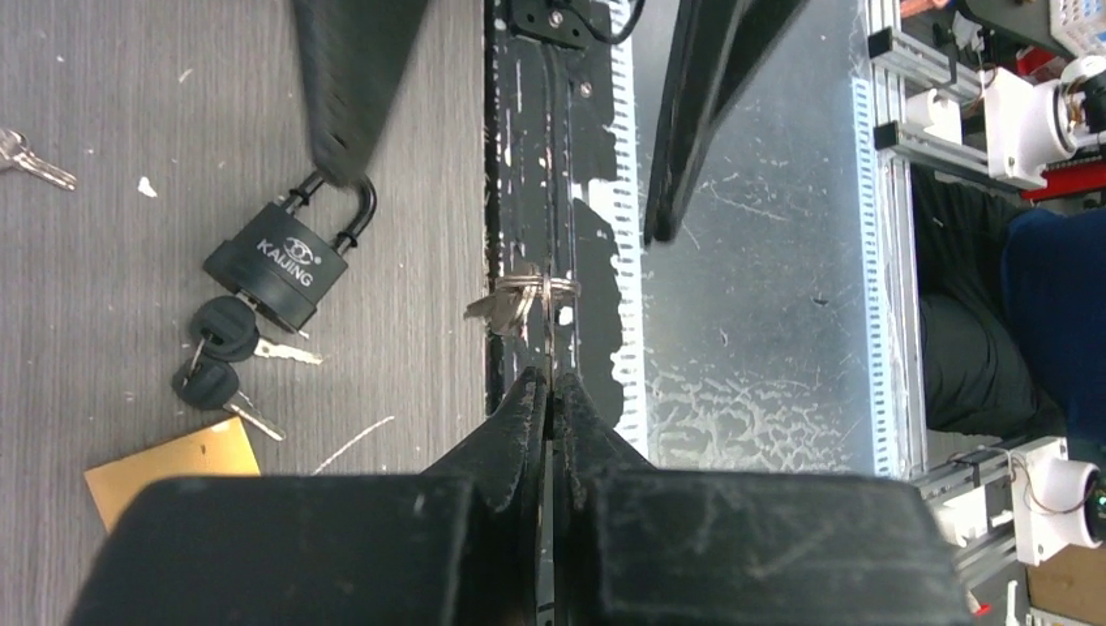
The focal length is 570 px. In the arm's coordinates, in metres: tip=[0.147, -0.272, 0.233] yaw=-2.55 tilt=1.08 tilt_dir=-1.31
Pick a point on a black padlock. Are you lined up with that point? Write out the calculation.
Black padlock: pixel (281, 261)
Where the gripper would land if lowered vertically: (357, 383)
Gap right in the image: about -0.048 m
Gap up in the image: about 0.063 m
Image right, in the arm's axes = (cos(yaw), sin(yaw)) = (cos(-2.55), sin(-2.55)) = (-0.830, -0.558)
Image up, in the arm's axes = (-sin(yaw), cos(yaw)) = (0.558, -0.830)
Move = gap right * image right + gap up * image up = -0.048 * (-0.830, -0.558) + 0.063 * (0.558, -0.830) = (0.075, -0.026) m
Target = tip + move = (0.147, -0.272) + (0.075, -0.026) = (0.222, -0.298) m
Distance to move = sqrt(0.075^2 + (-0.026)^2) = 0.079 m
Lined up (within 0.02 m)? 0.079 >= 0.02, so no
